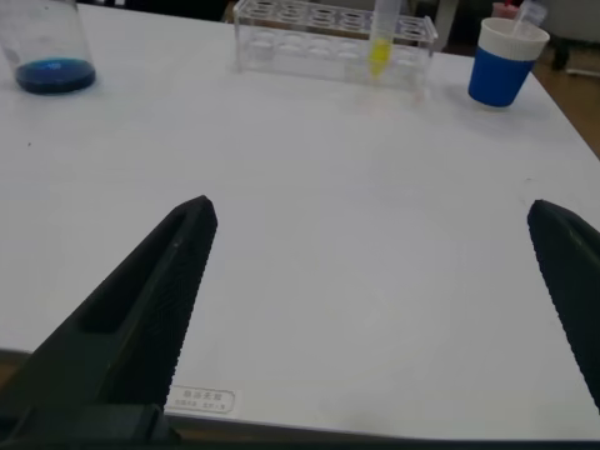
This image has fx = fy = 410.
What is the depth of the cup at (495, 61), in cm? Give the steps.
Physical span ~ 6.4 cm
Endpoints: (476, 57), (531, 69)
Apparent span = sqrt((531 - 476)**2 + (69 - 57)**2) = 56 px
Distance = focal length * physical span / apparent span = 410 * 6.4 / 56 = 46.9 cm
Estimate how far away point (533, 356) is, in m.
0.26
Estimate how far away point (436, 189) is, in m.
0.38
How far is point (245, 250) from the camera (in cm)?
29.7
